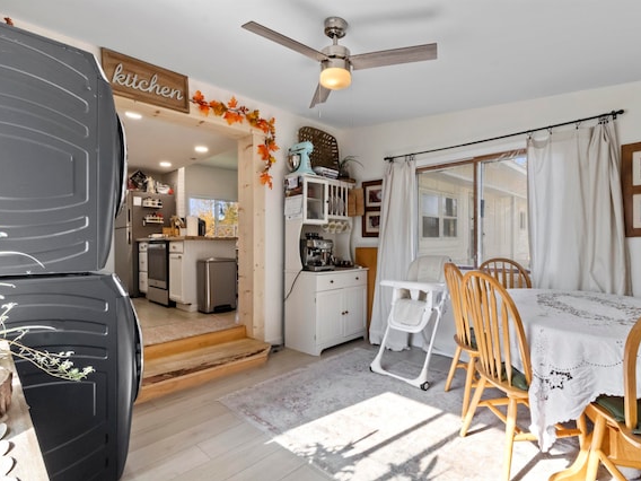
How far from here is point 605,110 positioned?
271 cm

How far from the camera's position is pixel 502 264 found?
121 inches

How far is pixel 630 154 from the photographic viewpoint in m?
2.60

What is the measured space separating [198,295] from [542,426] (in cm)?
416

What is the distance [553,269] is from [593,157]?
94 cm

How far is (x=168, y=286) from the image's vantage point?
4.97 metres

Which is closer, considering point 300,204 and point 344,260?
point 300,204

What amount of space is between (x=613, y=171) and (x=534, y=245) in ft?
2.60

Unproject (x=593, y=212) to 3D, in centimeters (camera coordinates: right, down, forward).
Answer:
(216, -22, 266)

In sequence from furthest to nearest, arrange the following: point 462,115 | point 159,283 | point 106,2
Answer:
point 159,283, point 462,115, point 106,2

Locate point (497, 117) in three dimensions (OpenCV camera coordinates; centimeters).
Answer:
(168, -116, 323)

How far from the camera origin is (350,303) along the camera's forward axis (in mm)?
3788

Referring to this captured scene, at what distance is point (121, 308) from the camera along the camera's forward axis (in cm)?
148

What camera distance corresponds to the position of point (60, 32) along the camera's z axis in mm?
2329

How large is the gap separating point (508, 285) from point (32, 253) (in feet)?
10.7

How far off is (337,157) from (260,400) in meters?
2.84

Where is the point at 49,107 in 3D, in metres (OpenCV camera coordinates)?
(-0.99, -0.49, 1.32)

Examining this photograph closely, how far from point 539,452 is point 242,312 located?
2.72 meters

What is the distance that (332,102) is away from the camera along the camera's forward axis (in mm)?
3364

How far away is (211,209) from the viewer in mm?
6626

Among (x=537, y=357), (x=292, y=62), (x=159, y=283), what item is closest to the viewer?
(x=537, y=357)

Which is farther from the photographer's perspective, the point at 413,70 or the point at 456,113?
the point at 456,113

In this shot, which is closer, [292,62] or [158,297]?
[292,62]
